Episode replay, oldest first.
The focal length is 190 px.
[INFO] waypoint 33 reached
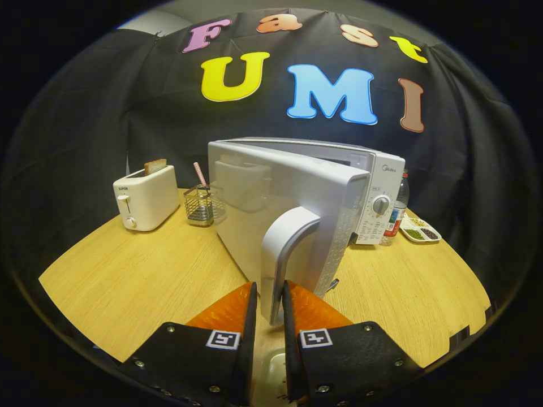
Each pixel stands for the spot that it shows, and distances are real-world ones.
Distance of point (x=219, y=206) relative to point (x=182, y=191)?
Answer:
20.5 in
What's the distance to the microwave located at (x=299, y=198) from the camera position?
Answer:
5.3 in
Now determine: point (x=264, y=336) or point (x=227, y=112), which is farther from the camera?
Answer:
point (x=227, y=112)
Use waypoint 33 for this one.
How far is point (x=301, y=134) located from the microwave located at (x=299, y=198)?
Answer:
24.1 in
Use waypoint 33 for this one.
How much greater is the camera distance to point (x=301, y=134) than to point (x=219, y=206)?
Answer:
13.3 in
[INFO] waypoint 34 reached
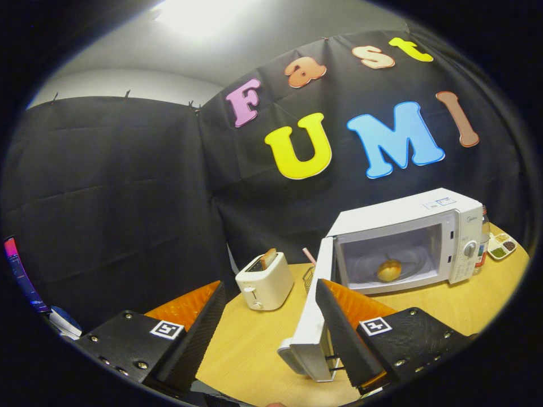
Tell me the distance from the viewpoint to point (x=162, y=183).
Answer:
30.9 in
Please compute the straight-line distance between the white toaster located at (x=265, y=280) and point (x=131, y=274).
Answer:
22.6 in
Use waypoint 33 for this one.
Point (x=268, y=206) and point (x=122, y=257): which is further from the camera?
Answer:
point (x=122, y=257)
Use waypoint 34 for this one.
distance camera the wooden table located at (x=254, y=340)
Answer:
14.0 in
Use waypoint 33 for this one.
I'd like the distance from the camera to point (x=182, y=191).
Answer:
29.5 in
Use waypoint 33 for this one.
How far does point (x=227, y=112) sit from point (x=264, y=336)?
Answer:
31.8 in
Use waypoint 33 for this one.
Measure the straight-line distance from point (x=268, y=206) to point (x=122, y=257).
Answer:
15.8 in
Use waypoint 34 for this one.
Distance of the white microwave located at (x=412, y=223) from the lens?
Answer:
12.2 in
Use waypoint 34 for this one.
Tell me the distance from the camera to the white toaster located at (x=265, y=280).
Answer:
18.4 in
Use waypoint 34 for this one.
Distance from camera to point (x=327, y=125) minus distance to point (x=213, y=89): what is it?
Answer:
-44.9 in
